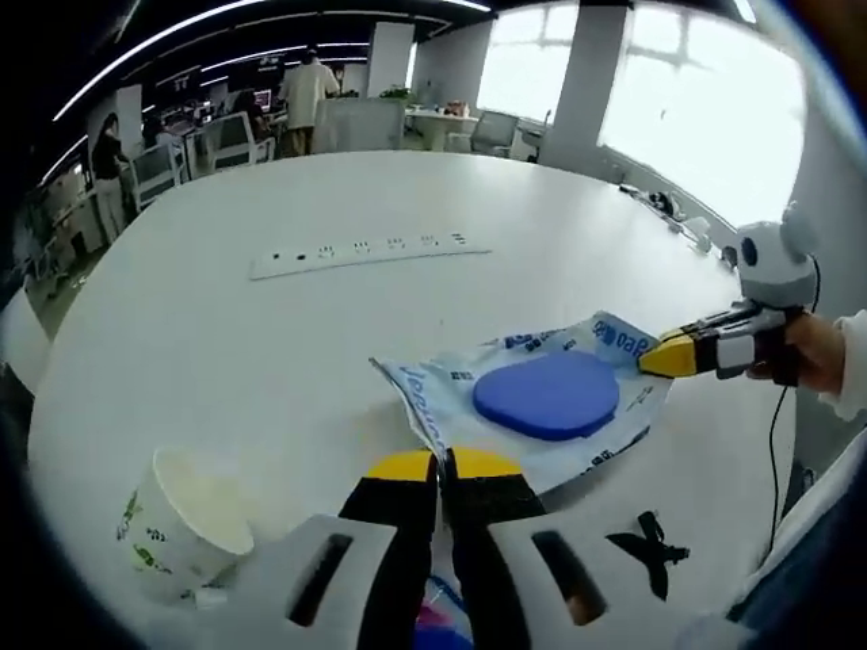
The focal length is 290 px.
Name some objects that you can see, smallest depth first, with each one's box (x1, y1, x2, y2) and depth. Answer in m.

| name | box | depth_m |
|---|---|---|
| white power strip | [249, 233, 490, 280] | 0.281 |
| office chair | [313, 99, 405, 153] | 1.121 |
| office chair | [444, 111, 519, 158] | 2.378 |
| green potted plant | [379, 87, 415, 106] | 2.611 |

